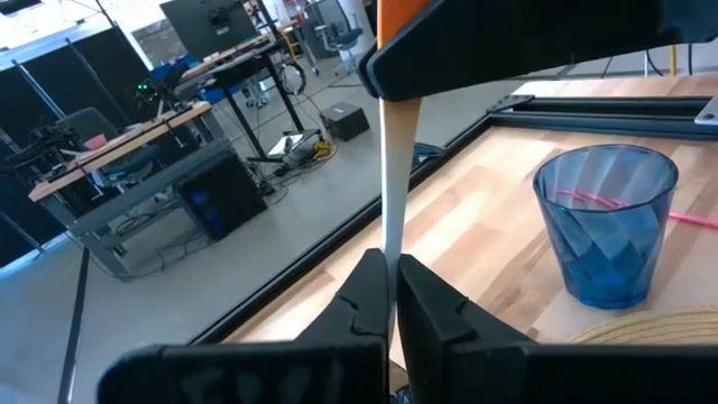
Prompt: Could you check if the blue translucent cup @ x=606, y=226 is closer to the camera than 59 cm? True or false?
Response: True

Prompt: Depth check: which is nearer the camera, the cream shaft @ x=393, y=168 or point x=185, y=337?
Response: The cream shaft @ x=393, y=168

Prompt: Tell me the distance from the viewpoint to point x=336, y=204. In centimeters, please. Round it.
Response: 254 cm

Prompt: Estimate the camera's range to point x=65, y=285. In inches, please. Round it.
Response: 121 in

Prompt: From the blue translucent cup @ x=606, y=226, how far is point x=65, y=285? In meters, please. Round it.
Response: 3.96 m

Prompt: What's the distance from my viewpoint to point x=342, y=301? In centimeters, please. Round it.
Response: 7 cm

